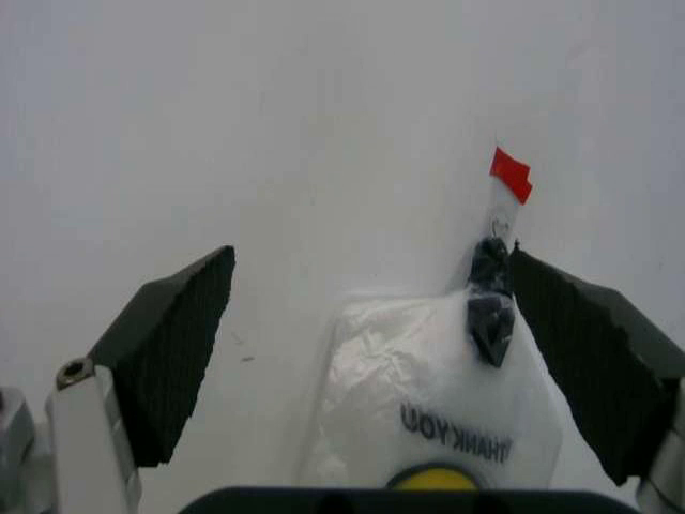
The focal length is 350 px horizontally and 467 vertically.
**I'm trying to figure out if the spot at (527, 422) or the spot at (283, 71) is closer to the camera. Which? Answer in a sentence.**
Of the spot at (283, 71) and the spot at (527, 422), the one nearer the lens is the spot at (283, 71).

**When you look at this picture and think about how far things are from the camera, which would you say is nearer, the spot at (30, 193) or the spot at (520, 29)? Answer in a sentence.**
Between the spot at (520, 29) and the spot at (30, 193), the nearer to the camera turns out to be the spot at (30, 193).

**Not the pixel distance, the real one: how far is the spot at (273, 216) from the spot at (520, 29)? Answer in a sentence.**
The real-world distance between the spot at (273, 216) and the spot at (520, 29) is approximately 12.5 in.

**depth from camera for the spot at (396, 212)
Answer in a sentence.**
Relative to the camera, the spot at (396, 212) sits at a depth of 14.8 in.

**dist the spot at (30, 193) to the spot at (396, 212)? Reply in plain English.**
Straight-line distance, the spot at (30, 193) to the spot at (396, 212): 13.2 in.

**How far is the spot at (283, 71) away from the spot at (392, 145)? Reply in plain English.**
Straight-line distance, the spot at (283, 71) to the spot at (392, 145): 4.8 in.

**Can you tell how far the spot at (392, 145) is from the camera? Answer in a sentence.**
From where the picture was taken, the spot at (392, 145) is about 14.4 in away.

